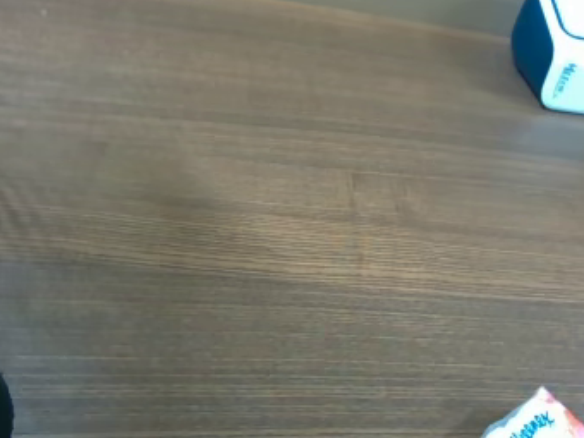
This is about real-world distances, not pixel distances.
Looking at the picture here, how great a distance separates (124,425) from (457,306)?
184mm

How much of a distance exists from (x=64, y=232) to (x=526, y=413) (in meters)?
0.25

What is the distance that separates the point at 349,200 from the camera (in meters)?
0.37

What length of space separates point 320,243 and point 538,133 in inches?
9.99

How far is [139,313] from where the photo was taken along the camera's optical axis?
0.28 m

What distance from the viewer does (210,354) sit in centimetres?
27.1

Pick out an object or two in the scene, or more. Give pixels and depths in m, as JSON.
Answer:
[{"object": "scanner", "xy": [577, 43], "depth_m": 0.470}]

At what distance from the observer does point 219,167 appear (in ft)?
1.22

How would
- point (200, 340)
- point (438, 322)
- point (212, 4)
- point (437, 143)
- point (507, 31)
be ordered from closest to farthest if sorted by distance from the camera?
1. point (200, 340)
2. point (438, 322)
3. point (437, 143)
4. point (212, 4)
5. point (507, 31)

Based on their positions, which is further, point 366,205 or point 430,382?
point 366,205

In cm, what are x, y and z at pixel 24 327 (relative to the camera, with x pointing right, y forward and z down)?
(-12.3, 26.7, 5.0)

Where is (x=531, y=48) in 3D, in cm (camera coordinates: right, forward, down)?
(22.9, 51.3, -16.3)

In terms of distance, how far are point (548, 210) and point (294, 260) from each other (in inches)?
7.84

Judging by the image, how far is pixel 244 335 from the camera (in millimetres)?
281

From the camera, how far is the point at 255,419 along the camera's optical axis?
251mm

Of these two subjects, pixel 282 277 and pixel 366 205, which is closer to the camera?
pixel 282 277

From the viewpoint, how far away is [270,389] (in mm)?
262

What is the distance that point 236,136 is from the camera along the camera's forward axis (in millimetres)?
397
